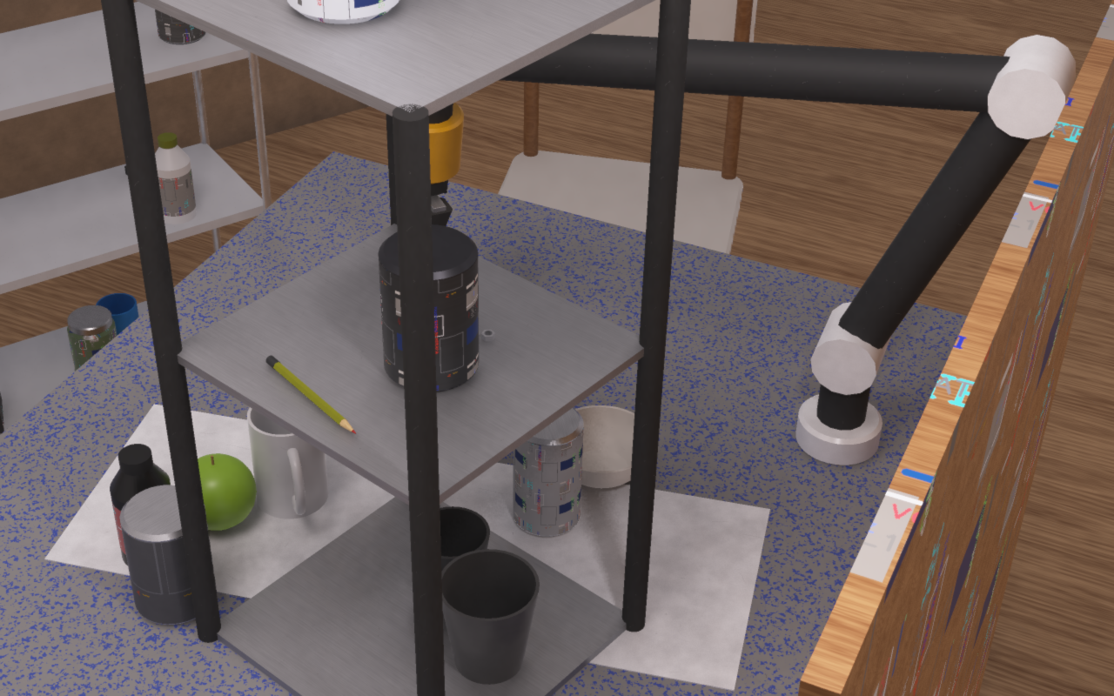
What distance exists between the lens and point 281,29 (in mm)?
1064

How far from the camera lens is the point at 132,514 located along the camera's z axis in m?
1.455

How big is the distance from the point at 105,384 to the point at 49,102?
0.802 meters

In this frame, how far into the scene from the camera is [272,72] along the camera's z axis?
13.287 feet

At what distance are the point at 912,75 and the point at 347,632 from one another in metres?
0.705

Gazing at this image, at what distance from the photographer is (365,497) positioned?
5.397 feet

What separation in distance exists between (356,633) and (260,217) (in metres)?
0.744

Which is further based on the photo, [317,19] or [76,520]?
[76,520]

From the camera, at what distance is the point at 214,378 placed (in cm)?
127.6

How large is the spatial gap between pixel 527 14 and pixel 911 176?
3083mm

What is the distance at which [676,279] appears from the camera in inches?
77.68

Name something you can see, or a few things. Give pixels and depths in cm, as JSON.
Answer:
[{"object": "cup", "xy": [489, 597], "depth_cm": 146.5}]

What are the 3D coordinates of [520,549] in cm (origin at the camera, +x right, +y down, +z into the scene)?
(-3.4, 19.2, 157.7)

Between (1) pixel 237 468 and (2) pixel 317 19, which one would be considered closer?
(2) pixel 317 19

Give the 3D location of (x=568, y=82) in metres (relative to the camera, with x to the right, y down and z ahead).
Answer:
(0.011, -0.255, 1.583)

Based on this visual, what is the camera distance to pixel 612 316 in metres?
1.909

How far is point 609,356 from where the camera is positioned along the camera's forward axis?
1308 mm

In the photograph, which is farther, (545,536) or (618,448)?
(618,448)
